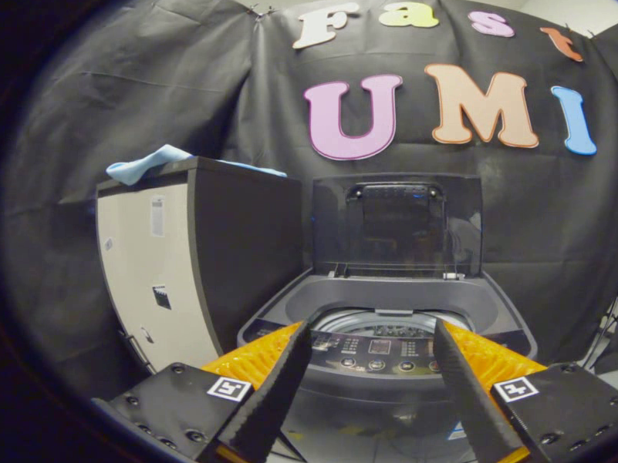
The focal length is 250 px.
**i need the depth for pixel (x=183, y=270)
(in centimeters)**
~29.5 centimeters

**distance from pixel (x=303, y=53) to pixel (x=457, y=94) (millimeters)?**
~608 millimeters

